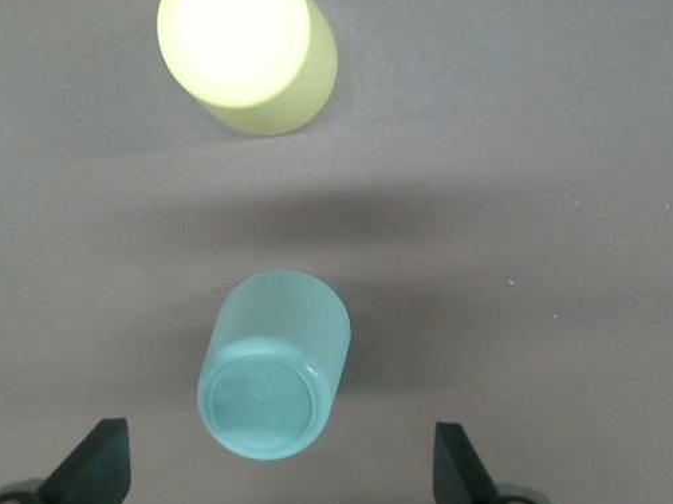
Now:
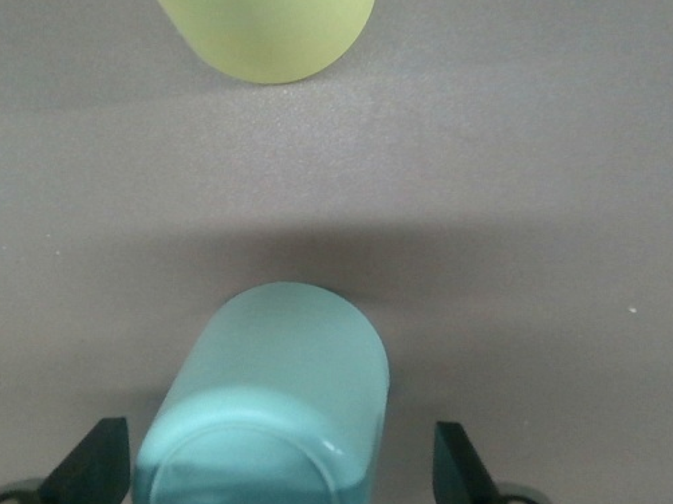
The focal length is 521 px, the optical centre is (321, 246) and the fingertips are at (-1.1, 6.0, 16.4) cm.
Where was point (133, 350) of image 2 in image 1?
[173, 318]
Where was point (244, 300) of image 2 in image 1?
[251, 282]
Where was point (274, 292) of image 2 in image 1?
[273, 276]
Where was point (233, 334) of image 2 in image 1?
[247, 305]
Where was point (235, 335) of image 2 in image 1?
[248, 306]
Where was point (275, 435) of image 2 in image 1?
[279, 363]
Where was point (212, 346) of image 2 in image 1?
[233, 313]
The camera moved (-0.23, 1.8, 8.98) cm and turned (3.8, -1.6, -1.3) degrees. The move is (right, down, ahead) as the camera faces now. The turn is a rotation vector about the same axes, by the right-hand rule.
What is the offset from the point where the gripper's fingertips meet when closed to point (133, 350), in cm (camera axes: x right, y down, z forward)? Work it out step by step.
In image 1: (173, 318)
Lens distortion: small
Corrected for the turn = (173, 318) rotated by (-3.8, 1.6, 1.3) degrees = (185, 350)
Shift in x = 185 - 133 = 52 px
Pixels from centre = 185 - 321 = -136 px
Depth = (focal length · move right - pixels from centre · move ahead) / shift = (521 · (-0.23) - (-136) · 8.98) / 52 = (-119.83 - (-1221.28)) / 52 = 1101.45 / 52 = 21.2 cm
Right of the camera = (x - centre x) · depth / focal length = (133 - 321) · 21.2 / 521 = -7.6 cm
Down from the camera = (y - centre y) · depth / focal length = (350 - 246) · 21.2 / 521 = 4.2 cm
From the fingertips = (right, down, depth) - fingertips = (-7.6, 4.2, 21.2) - (-1.1, 6.0, 16.4) = (-6.5, -1.8, 4.8) cm
Between the fingers? no
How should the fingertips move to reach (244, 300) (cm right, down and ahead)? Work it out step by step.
In image 1: (251, 282)
Lens distortion: small
Corrected for the turn = (251, 282) rotated by (-3.8, 1.6, 1.3) degrees = (264, 315)
Shift in x = 264 - 244 = 20 px
Pixels from centre = 264 - 321 = -57 px
Depth = (focal length · move right - pixels from centre · move ahead) / shift = (521 · (-0.23) - (-57) · 8.98) / 20 = (-119.83 - (-511.86)) / 20 = 392.03 / 20 = 19.6 cm
Right of the camera = (x - centre x) · depth / focal length = (244 - 321) · 19.6 / 521 = -2.9 cm
Down from the camera = (y - centre y) · depth / focal length = (300 - 246) · 19.6 / 521 = 2.0 cm
From the fingertips = (right, down, depth) - fingertips = (-2.9, 2.0, 19.6) - (-1.1, 6.0, 16.4) = (-1.8, -4.0, 3.2) cm
Between the fingers? no
